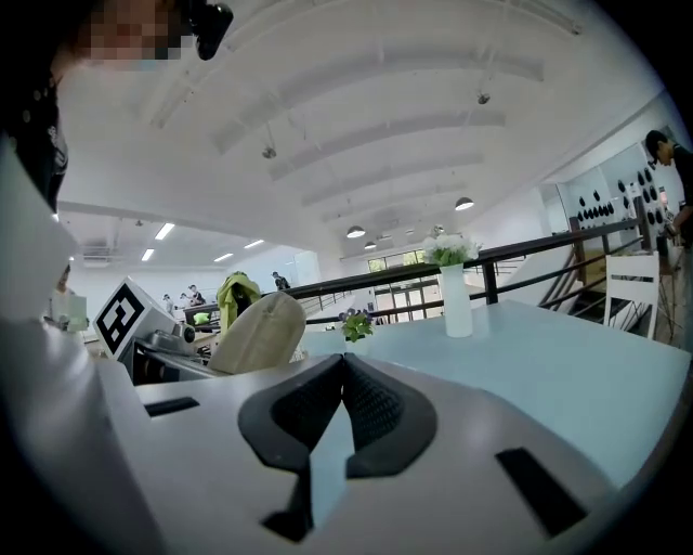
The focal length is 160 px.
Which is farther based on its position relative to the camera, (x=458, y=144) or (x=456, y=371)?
(x=458, y=144)

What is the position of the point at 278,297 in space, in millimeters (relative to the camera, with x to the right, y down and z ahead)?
(-62, 20, 141)

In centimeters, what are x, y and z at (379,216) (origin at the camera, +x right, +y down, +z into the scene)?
(127.1, -228.9, 610.7)

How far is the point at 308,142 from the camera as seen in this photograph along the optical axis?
8.622 feet

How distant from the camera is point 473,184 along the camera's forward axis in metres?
4.19

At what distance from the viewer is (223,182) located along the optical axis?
246.9 centimetres

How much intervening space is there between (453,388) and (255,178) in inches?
171.91

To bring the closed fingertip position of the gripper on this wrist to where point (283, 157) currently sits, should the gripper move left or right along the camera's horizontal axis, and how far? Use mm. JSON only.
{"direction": "left", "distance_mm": 1313}

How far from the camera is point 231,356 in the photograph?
106 mm

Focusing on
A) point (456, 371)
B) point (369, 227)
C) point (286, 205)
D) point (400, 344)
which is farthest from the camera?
point (369, 227)

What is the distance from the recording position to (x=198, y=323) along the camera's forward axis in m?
2.27

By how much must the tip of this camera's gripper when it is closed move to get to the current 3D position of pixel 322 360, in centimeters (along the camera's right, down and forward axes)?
(-0.9, 0.1, -1.0)

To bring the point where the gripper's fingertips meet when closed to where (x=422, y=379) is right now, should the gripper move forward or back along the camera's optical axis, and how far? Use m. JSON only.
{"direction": "back", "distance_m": 0.037}

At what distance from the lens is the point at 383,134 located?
272.3 cm

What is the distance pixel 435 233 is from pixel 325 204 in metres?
5.12

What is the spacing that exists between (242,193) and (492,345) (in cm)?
417.2

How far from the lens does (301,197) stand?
4.47 meters

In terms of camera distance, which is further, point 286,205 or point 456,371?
point 286,205

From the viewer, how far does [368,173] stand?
392.4 centimetres

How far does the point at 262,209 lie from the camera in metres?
3.55

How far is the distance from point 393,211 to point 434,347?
20.683 ft

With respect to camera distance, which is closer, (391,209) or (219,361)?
(219,361)

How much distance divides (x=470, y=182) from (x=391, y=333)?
6.16 m

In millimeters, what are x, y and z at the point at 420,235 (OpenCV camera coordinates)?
(3361, -1786, 6981)

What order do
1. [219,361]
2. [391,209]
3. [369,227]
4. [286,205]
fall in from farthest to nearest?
[369,227]
[391,209]
[286,205]
[219,361]

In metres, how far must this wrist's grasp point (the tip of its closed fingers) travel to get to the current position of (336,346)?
0.55

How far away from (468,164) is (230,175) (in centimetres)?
588.7
